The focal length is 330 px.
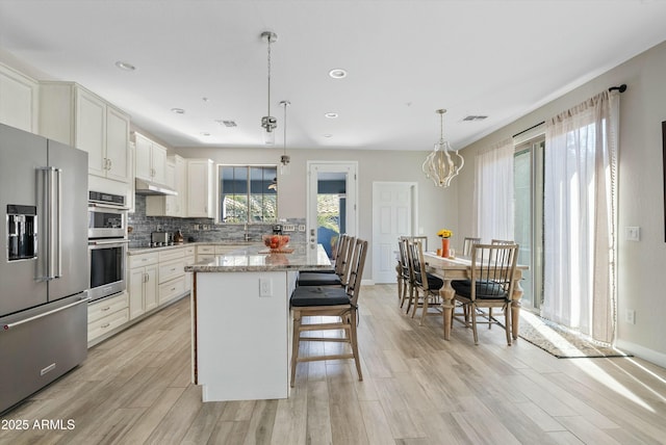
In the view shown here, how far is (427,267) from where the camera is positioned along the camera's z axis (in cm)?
374

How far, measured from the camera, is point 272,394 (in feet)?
7.24

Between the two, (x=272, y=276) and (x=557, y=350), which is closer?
(x=272, y=276)

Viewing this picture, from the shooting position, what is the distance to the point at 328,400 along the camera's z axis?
7.16ft

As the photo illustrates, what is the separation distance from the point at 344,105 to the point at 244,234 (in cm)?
331

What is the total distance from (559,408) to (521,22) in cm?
263

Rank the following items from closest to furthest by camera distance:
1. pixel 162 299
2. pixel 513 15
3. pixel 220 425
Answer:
pixel 220 425, pixel 513 15, pixel 162 299

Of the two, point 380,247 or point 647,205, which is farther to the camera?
point 380,247

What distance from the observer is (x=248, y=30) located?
2.53 meters

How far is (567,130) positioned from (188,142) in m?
5.64

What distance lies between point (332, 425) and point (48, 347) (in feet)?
6.75

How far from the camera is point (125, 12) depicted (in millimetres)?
2305

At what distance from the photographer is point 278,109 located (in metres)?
4.21

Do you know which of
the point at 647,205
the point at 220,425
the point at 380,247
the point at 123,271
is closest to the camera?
the point at 220,425

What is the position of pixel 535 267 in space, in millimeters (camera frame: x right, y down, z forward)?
(2670, 597, 4406)

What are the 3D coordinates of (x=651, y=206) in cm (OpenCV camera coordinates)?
(268, -14, 281)

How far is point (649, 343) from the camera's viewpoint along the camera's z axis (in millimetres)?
2805

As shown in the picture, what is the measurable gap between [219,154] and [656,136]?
237 inches

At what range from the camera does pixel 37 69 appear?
3123 mm

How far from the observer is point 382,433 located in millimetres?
1839

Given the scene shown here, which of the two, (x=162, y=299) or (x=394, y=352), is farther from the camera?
(x=162, y=299)

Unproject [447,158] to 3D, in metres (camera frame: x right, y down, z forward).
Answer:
(1.47, -0.82, 4.26)

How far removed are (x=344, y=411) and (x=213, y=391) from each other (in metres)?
0.86
